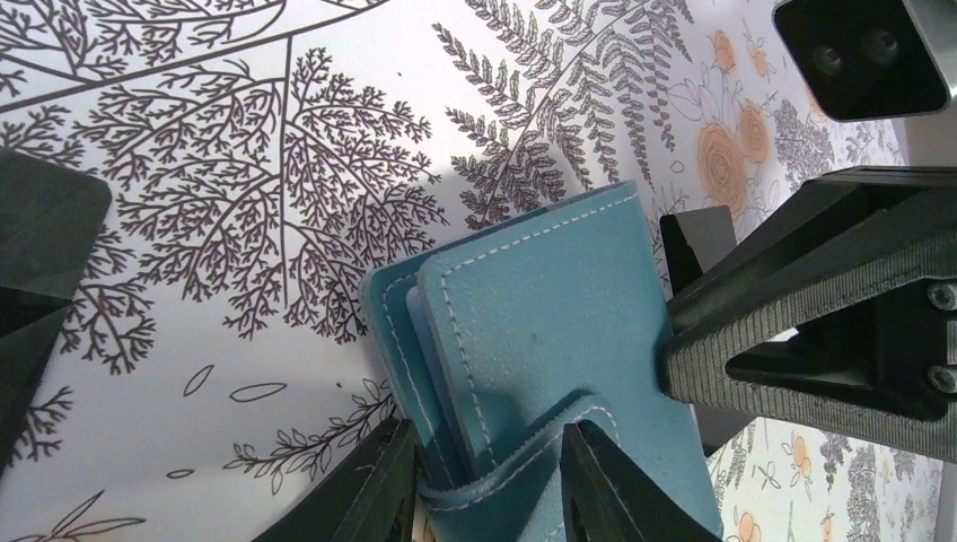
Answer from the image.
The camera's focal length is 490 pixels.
**Question:** Is it a move to the right to line the TCP up with the card holder at (540, 305)?
**Answer:** yes

**Question:** Estimate the camera's range to the card holder at (540, 305).
**Answer:** 10.1 centimeters

**Question:** Vertical offset of the card holder at (540, 305) w.r.t. gripper axis, tool frame.
**Answer:** 2.2 centimeters up

